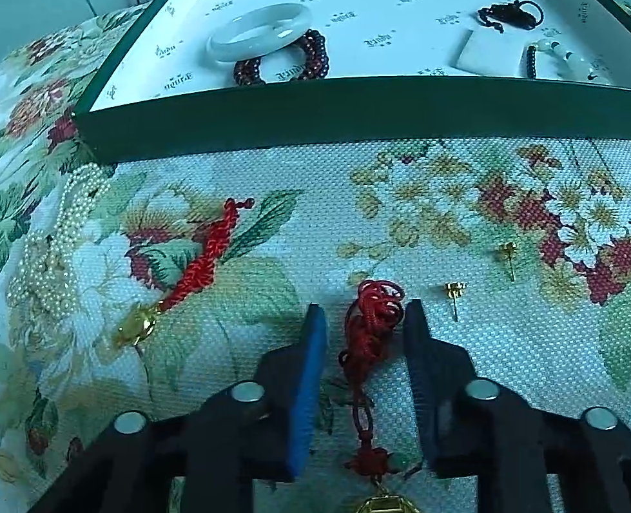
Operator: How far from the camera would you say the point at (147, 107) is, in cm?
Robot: 15.2 cm.
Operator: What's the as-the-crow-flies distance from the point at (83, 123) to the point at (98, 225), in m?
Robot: 0.050 m.
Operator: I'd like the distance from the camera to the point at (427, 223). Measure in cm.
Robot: 14.7 cm.
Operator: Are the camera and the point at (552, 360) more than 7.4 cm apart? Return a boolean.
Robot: True
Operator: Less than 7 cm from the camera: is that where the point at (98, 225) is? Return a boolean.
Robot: False
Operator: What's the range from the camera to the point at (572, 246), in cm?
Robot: 13.3 cm.
